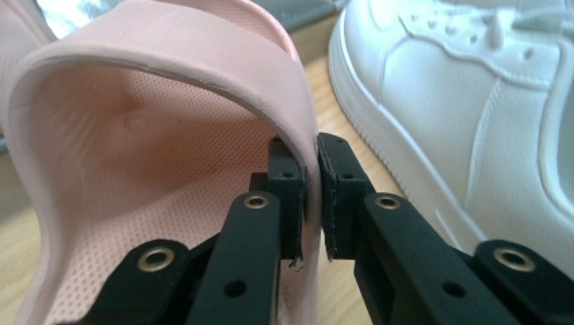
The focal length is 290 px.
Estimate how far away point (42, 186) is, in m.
0.098
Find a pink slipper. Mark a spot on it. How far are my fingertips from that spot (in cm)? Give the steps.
Where the fingertips would meet: at (299, 149), depth ≈ 10.8 cm
Pink slipper: at (148, 104), depth ≈ 14.2 cm
Ahead = object depth - fingertip depth = 14.2 - 10.8 = 3.4 cm
Right of the fingertips ≈ -7.2 cm
Down from the fingertips ≈ -2.3 cm
Total distance = √(ahead² + right² + down²) = √(3.4² + (-7.2)² + (-2.3)²) = 8.3 cm
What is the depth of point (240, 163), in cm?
15.2
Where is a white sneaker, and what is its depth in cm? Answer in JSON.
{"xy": [451, 75], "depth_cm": 15.5}
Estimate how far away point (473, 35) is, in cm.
15.3
